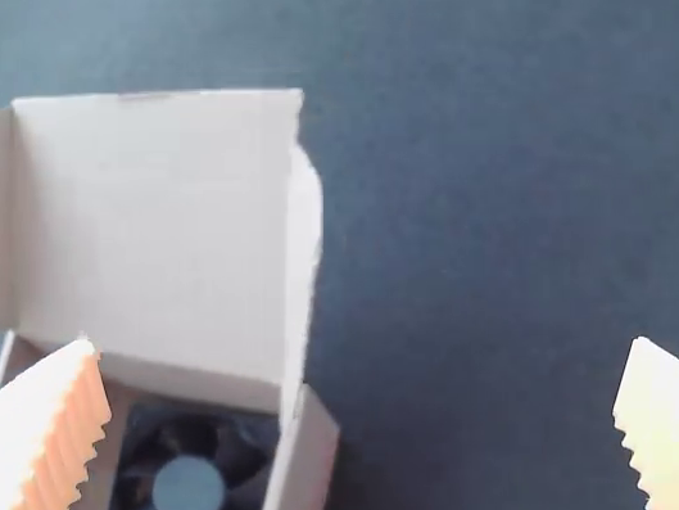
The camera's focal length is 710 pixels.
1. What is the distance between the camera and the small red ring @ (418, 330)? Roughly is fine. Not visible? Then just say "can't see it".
can't see it
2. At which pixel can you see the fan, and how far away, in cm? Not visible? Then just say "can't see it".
(185, 486), 35 cm
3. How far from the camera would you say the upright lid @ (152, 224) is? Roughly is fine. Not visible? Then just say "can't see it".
31 cm
